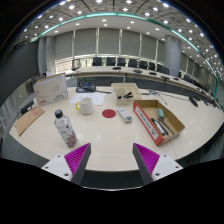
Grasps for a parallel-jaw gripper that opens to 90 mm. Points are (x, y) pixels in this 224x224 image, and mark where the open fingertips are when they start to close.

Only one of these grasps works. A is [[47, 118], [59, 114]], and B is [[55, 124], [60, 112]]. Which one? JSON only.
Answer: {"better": "B", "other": "slips"}

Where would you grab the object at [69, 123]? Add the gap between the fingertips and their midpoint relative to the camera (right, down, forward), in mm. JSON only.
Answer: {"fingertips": [[52, 120], [68, 114]], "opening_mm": 65, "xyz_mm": [-182, 21, 267]}

